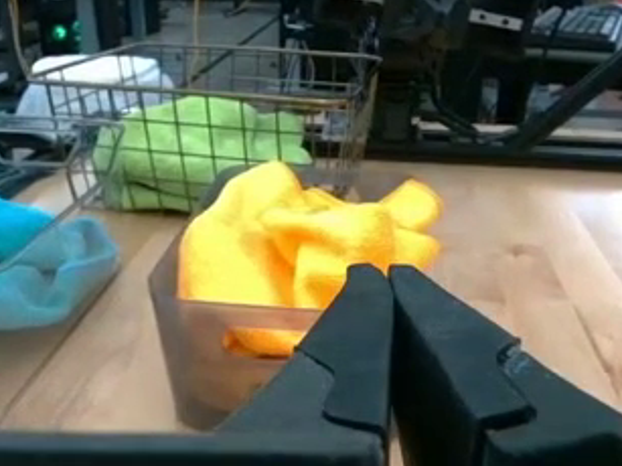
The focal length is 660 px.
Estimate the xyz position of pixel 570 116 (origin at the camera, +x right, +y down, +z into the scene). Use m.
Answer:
(0.287, -0.129, 0.712)

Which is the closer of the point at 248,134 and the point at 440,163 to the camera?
the point at 248,134

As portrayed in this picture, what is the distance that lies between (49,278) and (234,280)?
0.153 m

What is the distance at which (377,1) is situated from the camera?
563 millimetres

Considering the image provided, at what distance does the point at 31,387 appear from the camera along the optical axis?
1.240ft

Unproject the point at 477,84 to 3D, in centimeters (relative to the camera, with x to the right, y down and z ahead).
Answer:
(29.4, -26.4, 114.4)

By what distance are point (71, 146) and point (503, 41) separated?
453 millimetres

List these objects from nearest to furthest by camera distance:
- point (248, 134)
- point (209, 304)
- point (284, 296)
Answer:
point (209, 304)
point (284, 296)
point (248, 134)

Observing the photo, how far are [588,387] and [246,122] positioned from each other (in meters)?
0.403

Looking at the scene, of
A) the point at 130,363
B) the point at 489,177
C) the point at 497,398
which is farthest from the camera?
the point at 489,177

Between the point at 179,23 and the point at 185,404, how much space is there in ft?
18.121

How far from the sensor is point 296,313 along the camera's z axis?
1.024 feet

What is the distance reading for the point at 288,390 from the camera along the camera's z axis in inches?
2.63

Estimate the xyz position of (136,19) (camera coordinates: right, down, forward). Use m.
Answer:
(-1.369, -1.683, 5.092)

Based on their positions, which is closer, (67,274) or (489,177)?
(67,274)

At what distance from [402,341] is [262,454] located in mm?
51

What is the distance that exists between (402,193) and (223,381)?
17.5cm

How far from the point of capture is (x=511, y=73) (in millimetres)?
1154

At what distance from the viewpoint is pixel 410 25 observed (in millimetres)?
541

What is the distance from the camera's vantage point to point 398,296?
0.303 feet

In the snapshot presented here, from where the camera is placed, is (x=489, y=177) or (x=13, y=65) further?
(x=13, y=65)

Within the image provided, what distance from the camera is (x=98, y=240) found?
48.9 centimetres

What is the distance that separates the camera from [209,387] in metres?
0.330
